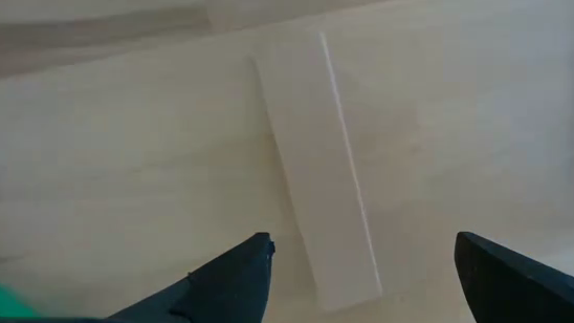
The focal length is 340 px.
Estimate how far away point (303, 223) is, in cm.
16.5
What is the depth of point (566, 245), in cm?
18.9
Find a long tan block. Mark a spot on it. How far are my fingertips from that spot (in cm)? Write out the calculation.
Where the fingertips would meet: pixel (360, 249), depth ≈ 11.0 cm
Long tan block: pixel (317, 170), depth ≈ 16.1 cm
Forward = object depth − fingertip depth = 16.1 − 11.0 = 5.1 cm
Right of the fingertips ≈ -1.5 cm
Down from the fingertips ≈ -2.8 cm
Total distance = √(forward² + right² + down²) = √(5.1² + (-1.5)² + (-2.8)²) = 6.0 cm
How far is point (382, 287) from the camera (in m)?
0.178
